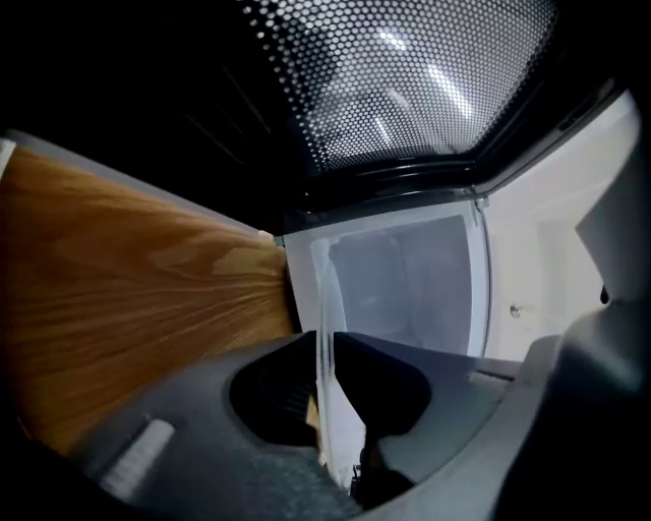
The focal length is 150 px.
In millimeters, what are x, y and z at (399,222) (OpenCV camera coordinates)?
(71, -37, 142)

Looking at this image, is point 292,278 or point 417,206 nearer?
point 417,206

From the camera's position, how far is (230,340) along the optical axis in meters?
0.094

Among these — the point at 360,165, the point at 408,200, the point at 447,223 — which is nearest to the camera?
the point at 360,165

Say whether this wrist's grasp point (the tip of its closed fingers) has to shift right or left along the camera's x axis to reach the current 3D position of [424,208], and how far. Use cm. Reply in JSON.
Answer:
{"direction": "right", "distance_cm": 8.9}

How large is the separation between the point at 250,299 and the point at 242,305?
11 millimetres

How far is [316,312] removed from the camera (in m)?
0.164

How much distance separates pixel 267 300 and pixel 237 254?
0.180ft

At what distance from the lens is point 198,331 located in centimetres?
6.8

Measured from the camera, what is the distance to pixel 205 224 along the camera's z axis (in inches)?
3.30

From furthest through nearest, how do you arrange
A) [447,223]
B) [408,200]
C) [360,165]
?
[447,223] → [408,200] → [360,165]

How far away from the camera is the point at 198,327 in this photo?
0.224 feet

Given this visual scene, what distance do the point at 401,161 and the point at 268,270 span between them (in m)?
0.152

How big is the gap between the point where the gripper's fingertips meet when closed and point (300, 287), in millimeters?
70

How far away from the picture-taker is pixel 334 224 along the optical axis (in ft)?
0.491

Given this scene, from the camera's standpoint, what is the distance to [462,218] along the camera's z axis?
0.430 feet

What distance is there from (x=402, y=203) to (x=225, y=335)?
0.562 ft

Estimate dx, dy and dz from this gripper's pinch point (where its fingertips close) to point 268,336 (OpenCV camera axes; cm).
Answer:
(-6.4, 2.0, 2.1)

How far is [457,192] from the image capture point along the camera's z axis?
106 millimetres

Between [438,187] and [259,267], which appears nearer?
[438,187]

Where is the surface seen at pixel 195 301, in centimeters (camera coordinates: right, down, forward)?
(-7.5, 2.4, 7.0)

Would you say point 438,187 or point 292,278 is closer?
point 438,187

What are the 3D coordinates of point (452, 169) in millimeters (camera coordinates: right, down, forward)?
(94, -68, 87)

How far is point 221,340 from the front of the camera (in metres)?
0.086

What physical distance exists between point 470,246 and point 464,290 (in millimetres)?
55

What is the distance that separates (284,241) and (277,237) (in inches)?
0.48

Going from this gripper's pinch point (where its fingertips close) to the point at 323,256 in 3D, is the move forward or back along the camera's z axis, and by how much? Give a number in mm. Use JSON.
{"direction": "forward", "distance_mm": 53}
